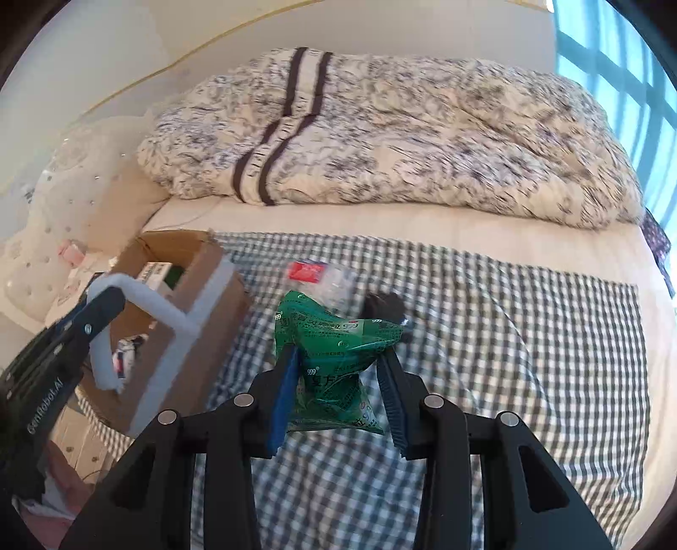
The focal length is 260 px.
Q1. Is it the surface at <298, 177> or the surface at <560, 301> that's farther from the camera?
A1. the surface at <298, 177>

Q2. Which one is deeper in the image, the surface at <487, 92> or the surface at <434, 109>?
A2. the surface at <434, 109>

Q3. Can you estimate how far the surface at <415, 332> is from the surface at <298, 177>, in millimeters? No need to be exact.
A3. 405 mm

Q4. What's the straight distance from the surface at <339, 252> over to the surface at <434, 109>, in millimeters? No need to be exact.
A4. 504 mm

Q5. How far away does the surface at <339, 252> sit from the point where this was shot, in millimeters? No need to be exact.
A5. 438 mm

Q6. Estimate the camera's range to the surface at <415, 332>. Report lengths in millimeters. No need to be exact.
A6. 325 mm

Q7. What is the distance between the camera and the surface at <120, 337>, in millimeters? No need to be exact.
A7. 343 mm

